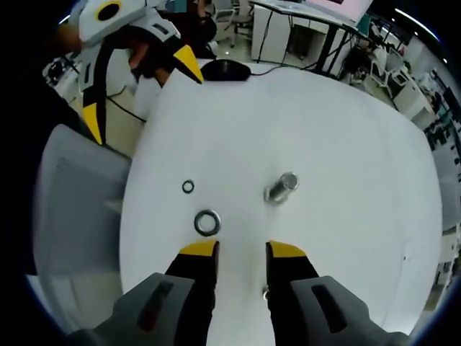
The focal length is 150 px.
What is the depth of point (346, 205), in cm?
19.2
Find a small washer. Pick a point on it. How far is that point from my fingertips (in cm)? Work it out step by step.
Where the fingertips would meet: at (240, 246), depth ≈ 12.5 cm
Small washer: at (207, 233), depth ≈ 18.3 cm
Ahead = object depth - fingertip depth = 18.3 - 12.5 = 5.8 cm
Right of the fingertips ≈ -4.1 cm
Down from the fingertips ≈ 1.2 cm
Straight-line distance = √(ahead² + right² + down²) = √(5.8² + (-4.1)² + 1.2²) = 7.2 cm
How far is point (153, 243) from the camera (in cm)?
17.8
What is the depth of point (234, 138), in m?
0.23
